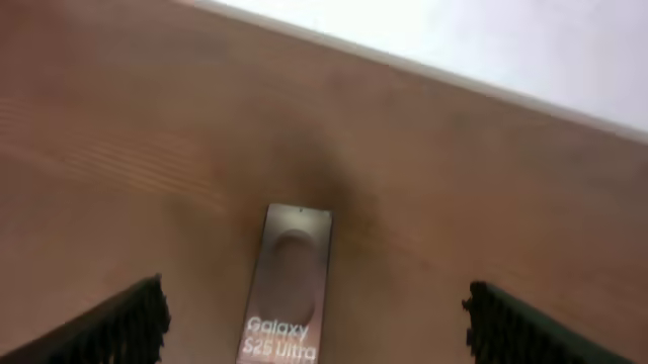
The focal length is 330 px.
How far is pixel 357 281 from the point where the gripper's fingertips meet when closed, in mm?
274

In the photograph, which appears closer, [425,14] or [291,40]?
[425,14]

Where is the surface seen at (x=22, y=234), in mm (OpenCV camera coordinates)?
(-298, 50, 318)

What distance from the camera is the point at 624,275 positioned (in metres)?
0.42

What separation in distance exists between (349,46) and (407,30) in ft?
0.31

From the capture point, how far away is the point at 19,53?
1.377 ft

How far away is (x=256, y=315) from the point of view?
31.4cm

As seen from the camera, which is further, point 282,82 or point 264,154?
point 282,82

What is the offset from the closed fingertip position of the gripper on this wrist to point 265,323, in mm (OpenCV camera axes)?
(-57, 100, 217)

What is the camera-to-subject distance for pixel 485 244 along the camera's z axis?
1.335 feet

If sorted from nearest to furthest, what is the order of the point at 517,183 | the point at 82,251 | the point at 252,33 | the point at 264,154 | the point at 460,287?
the point at 82,251 → the point at 460,287 → the point at 264,154 → the point at 517,183 → the point at 252,33

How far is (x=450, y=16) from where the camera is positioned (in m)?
0.48

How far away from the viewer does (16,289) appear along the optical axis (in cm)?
29.6

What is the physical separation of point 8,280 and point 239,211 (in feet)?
0.70

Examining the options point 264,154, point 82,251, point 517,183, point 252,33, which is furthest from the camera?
point 252,33

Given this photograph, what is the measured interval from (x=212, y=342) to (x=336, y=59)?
426 millimetres

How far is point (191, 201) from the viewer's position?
366 millimetres

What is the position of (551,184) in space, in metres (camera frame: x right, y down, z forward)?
(0.328, 0.002, 0.477)

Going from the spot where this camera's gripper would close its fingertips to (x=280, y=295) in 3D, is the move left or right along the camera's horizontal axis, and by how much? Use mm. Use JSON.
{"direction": "left", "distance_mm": 45}

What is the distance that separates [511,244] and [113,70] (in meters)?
0.57

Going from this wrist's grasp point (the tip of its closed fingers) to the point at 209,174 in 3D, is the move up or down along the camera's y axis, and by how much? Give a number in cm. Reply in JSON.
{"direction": "up", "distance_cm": 4.4}

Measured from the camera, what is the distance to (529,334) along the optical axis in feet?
0.24

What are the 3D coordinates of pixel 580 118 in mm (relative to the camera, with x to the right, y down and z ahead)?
(440, -112, 565)

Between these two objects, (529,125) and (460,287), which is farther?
(529,125)

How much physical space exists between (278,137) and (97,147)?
0.21 m

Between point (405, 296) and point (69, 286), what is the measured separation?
33.2 cm

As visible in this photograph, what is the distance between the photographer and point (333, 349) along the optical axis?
320 mm
